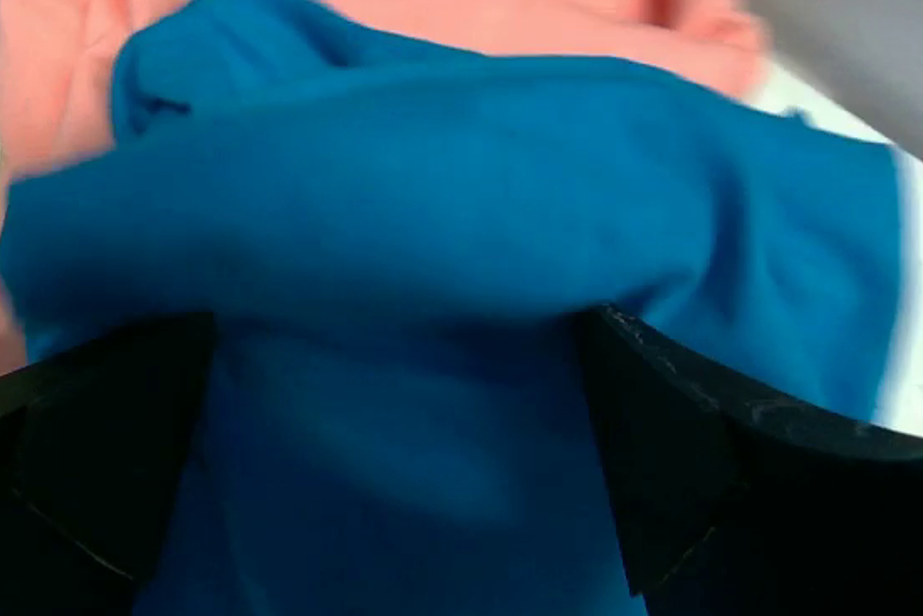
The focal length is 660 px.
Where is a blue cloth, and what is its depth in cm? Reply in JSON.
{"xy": [391, 210], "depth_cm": 12.8}
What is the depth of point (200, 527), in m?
0.130
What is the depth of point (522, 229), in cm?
13.5
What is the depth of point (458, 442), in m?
0.138
